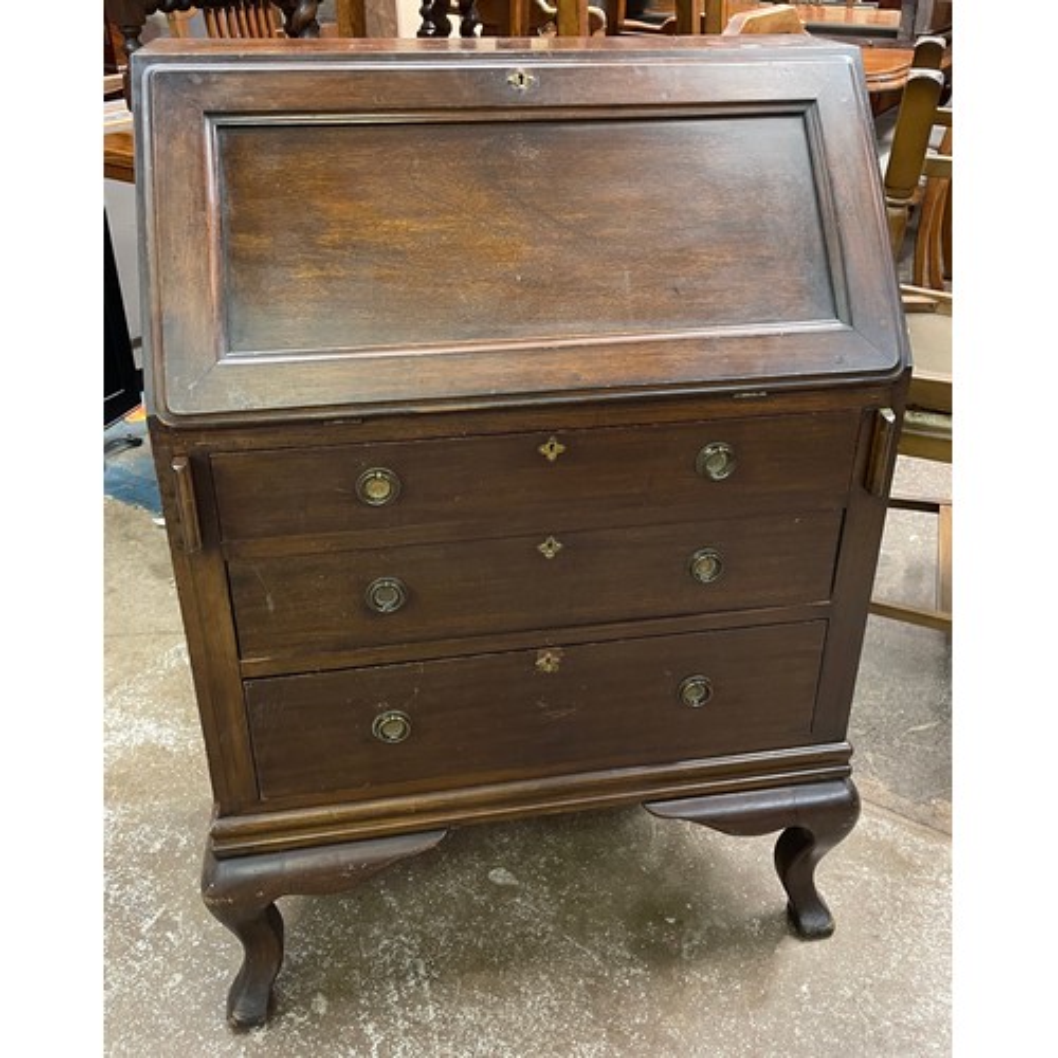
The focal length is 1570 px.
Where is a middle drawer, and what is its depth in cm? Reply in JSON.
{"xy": [525, 585], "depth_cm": 167.4}
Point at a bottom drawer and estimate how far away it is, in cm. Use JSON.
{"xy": [534, 714], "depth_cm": 176.9}
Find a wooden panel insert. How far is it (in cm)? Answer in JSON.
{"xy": [515, 231], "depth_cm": 162.5}
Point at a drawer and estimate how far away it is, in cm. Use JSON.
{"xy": [542, 477], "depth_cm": 160.8}
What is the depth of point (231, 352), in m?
1.528
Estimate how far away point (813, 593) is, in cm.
174.8
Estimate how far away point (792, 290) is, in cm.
164.0
